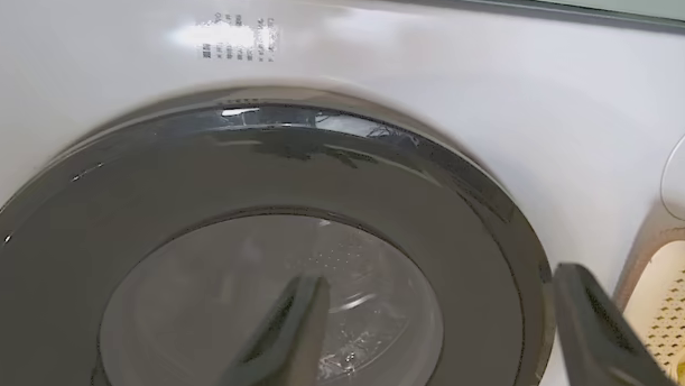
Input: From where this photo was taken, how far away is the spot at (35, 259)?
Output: approximately 431 millimeters
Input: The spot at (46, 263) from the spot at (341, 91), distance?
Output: approximately 248 millimeters
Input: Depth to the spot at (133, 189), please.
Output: approximately 402 millimeters
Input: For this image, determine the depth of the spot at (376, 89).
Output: approximately 396 millimeters
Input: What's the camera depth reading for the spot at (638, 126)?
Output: approximately 422 millimeters
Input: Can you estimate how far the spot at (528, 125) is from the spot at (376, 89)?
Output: approximately 123 millimeters
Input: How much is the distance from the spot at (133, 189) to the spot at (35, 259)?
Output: approximately 97 millimeters
